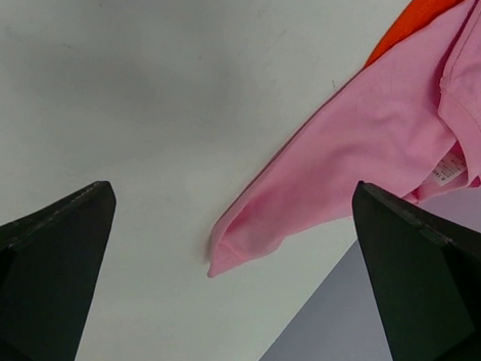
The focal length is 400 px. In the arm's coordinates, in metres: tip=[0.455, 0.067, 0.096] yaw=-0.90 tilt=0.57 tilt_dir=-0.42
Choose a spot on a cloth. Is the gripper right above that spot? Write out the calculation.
Cloth: at (466, 89)
Where the gripper would land: (148, 90)
Gap right in the image: about 0.224 m
Gap up in the image: about -0.040 m
Image right, in the arm's axes = (cos(yaw), sin(yaw)) = (cos(-0.90), sin(-0.90)) = (0.622, -0.783)
Image up, in the arm's axes = (-sin(yaw), cos(yaw)) = (0.783, 0.622)
Move = gap right * image right + gap up * image up = 0.224 * (0.622, -0.783) + (-0.040) * (0.783, 0.622) = (0.108, -0.200) m
Target = tip + move = (0.455, 0.067) + (0.108, -0.200) = (0.563, -0.133) m
Distance to move = sqrt(0.108^2 + (-0.200)^2) = 0.227 m
Lined up (within 0.02 m)? 0.227 >= 0.02, so no
